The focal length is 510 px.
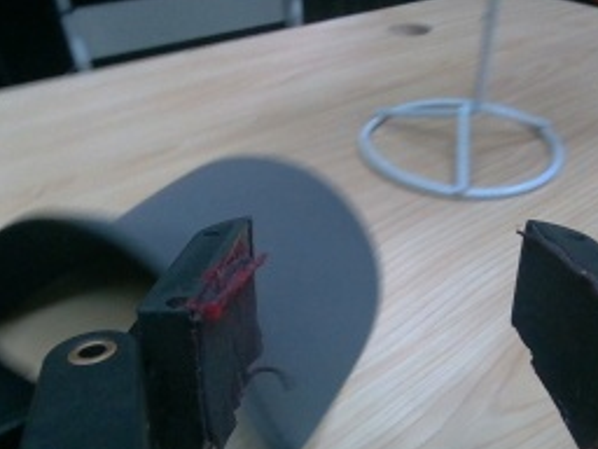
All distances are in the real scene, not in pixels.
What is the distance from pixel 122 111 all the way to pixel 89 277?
0.657 feet

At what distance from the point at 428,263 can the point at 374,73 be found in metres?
0.263

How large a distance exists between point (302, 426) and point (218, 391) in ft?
0.364

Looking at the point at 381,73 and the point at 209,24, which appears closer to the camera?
the point at 381,73

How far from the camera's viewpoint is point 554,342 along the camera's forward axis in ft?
0.282

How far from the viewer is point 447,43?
52.2 cm

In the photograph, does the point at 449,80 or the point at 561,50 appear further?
the point at 561,50

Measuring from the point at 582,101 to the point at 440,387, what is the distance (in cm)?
31.5

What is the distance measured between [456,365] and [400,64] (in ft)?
1.146

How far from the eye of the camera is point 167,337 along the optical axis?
0.072m

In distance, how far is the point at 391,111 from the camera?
382 mm

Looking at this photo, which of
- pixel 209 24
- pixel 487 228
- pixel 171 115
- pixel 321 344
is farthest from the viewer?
pixel 209 24

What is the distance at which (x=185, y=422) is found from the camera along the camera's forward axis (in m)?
0.076

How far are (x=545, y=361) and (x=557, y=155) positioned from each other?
0.270 metres

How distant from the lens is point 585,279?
7.7 cm

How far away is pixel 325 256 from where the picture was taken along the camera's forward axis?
0.772ft

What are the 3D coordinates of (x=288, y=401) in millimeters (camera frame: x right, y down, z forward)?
(-4, 64, 182)

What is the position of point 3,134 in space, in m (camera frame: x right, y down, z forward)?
(-0.219, -0.067, 0.395)

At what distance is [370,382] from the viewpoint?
0.196 m

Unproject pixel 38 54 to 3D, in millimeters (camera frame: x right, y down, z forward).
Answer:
(-973, -635, 1995)

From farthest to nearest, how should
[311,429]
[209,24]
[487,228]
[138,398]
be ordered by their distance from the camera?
[209,24] > [487,228] > [311,429] > [138,398]

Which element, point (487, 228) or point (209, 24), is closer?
point (487, 228)

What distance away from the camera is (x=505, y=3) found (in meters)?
0.645
